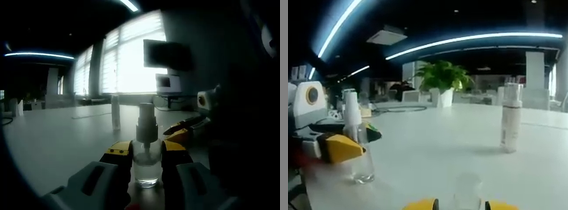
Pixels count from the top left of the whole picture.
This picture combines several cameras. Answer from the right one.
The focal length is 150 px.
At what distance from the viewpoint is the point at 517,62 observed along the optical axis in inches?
188.27

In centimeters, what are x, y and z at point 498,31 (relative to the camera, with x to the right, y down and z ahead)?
(171.3, -207.8, 342.7)

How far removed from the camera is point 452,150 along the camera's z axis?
26.0cm

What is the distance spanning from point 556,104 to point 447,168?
9.539ft

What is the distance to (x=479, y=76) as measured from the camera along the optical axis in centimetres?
527.8

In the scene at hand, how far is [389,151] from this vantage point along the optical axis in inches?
10.75

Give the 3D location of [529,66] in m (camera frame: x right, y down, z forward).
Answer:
(3.406, -1.498, 4.323)

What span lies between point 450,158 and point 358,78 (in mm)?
5983

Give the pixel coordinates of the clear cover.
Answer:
(466,198)

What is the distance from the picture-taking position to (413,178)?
17.6 centimetres

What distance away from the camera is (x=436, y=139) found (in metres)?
0.334

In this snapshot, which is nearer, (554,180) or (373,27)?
(554,180)

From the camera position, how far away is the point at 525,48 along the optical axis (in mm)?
4106

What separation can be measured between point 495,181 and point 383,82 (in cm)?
584.0

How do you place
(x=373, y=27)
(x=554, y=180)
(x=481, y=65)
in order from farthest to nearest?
(x=481, y=65)
(x=373, y=27)
(x=554, y=180)

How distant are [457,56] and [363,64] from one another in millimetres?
3540

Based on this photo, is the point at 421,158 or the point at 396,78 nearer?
the point at 421,158

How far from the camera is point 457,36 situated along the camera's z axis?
4051 millimetres
